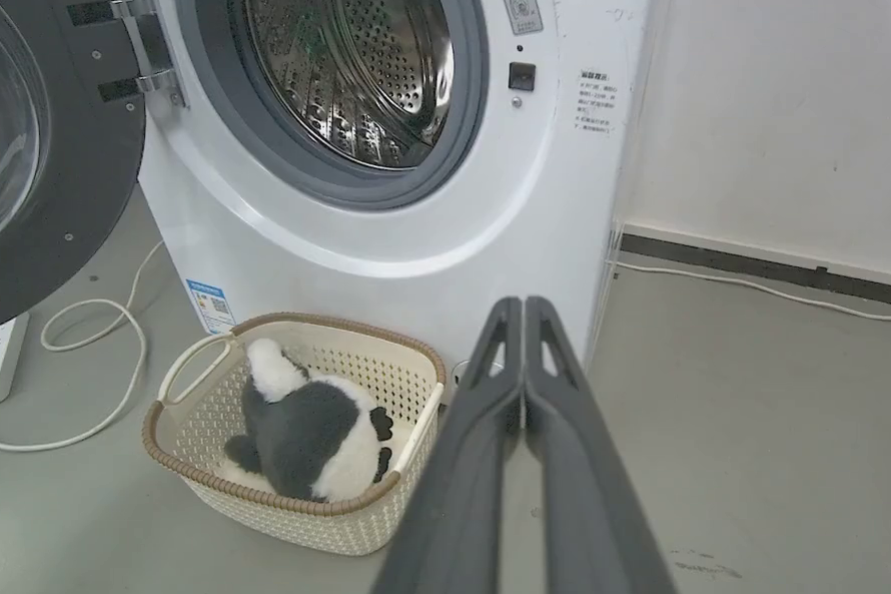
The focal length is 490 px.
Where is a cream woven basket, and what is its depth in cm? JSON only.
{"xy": [386, 361], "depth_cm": 63.6}
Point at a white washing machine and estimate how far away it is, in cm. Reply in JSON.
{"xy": [390, 183], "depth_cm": 52.4}
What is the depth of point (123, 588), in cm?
51.0
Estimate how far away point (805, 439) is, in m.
0.70
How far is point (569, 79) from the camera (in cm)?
38.6
